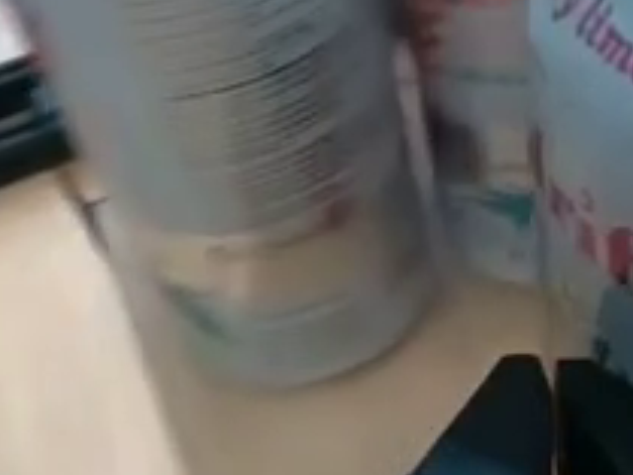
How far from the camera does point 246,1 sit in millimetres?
144

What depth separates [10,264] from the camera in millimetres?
470

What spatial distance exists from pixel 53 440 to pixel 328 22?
28.4 centimetres

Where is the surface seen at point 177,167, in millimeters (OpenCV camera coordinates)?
(-21, -11, 164)

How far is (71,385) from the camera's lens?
0.41 metres

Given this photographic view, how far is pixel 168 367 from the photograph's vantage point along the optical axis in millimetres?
214

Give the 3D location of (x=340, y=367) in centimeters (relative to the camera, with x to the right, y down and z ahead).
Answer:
(0.6, 2.6, 19.7)

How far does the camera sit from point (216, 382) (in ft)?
0.68

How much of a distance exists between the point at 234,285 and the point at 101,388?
24.4cm

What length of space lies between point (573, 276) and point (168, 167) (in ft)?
0.27

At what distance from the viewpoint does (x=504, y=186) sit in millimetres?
184

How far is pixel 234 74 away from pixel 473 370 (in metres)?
0.08

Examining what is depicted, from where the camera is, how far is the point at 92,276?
454 millimetres

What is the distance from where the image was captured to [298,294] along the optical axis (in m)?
0.18

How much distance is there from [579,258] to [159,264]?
0.10m

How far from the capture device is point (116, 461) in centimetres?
38.2

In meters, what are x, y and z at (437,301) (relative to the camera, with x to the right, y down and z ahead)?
(0.026, 0.013, 0.207)
